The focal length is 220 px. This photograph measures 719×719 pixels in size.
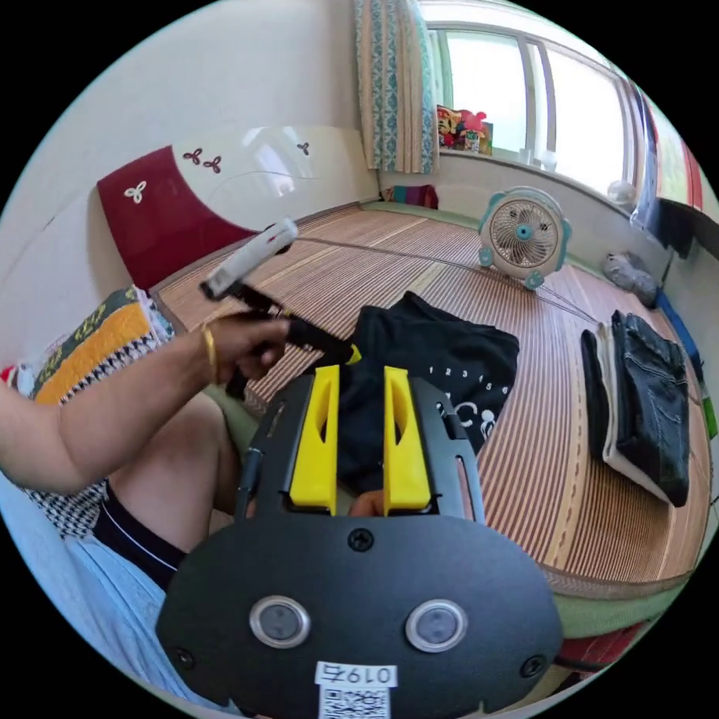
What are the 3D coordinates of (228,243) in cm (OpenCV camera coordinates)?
(-64.4, -57.9, 88.9)

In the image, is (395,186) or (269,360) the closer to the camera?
(269,360)

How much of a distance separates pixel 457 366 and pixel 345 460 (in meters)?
0.253

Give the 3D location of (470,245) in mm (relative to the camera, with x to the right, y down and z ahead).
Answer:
(508, -531, 867)

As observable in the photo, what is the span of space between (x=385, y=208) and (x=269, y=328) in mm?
1637

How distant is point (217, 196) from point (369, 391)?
1.128 m

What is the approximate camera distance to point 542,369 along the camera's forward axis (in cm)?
36.7

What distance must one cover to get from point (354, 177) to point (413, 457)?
1.899 meters

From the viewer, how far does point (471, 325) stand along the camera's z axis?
0.429 meters

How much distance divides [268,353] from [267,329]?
28mm

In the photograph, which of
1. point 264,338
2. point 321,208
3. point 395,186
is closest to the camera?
point 264,338

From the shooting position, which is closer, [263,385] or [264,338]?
[264,338]

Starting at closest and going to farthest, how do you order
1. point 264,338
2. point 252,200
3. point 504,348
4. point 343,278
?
point 264,338 → point 504,348 → point 343,278 → point 252,200

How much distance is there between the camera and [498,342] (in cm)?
36.1

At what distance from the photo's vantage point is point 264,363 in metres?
0.237

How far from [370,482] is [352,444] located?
0.062 m

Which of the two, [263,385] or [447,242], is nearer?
[263,385]

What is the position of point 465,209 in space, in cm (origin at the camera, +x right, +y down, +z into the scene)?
(78.5, -112.8, 131.7)

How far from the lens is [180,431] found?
0.291m

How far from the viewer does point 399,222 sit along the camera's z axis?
1138 mm

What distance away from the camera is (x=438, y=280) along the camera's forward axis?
61.4 cm

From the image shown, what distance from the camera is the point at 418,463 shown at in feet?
0.220

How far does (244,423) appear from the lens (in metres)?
0.373
